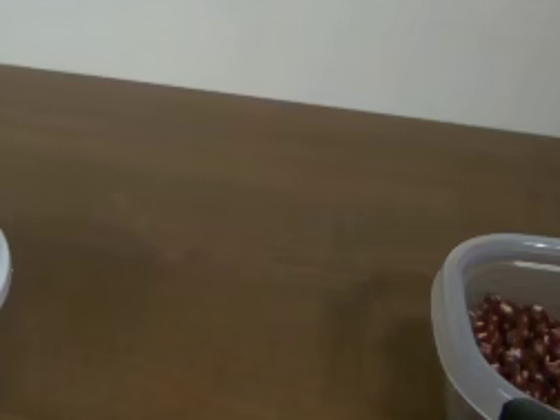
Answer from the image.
Checking the spot at (241, 258) against the spot at (261, 392), the farther from the camera turns out to be the spot at (241, 258).
Relative to the camera, the spot at (407, 301) sits at a depth of forty-two centimetres.
The spot at (387, 90) has a depth from the camera of sixty-two centimetres.
The depth of the spot at (110, 350) is thirty-five centimetres.
